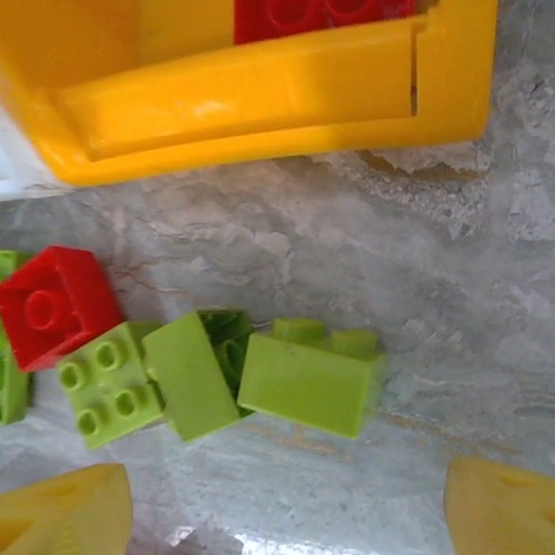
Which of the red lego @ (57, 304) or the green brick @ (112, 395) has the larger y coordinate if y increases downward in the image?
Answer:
the green brick
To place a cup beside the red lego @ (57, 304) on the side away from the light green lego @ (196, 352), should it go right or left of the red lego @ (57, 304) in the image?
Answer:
left
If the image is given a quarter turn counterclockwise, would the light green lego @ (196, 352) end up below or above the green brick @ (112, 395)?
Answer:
above
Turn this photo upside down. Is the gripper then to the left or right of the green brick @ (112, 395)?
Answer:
left
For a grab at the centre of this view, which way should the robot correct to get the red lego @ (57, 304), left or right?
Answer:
left
